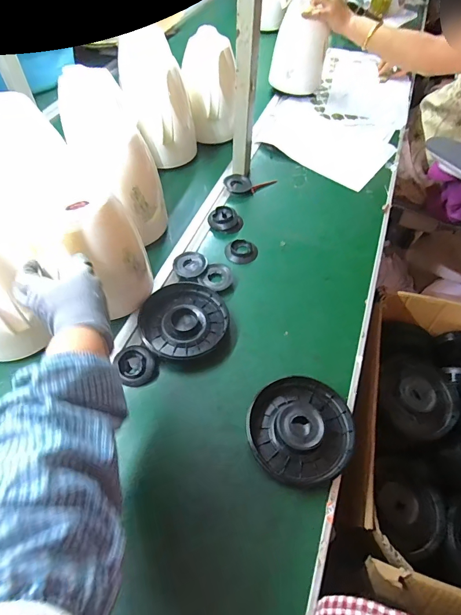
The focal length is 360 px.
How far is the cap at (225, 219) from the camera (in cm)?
73.1
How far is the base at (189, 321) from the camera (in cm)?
59.7
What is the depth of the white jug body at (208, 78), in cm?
81.9
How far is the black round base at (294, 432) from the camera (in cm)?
49.3
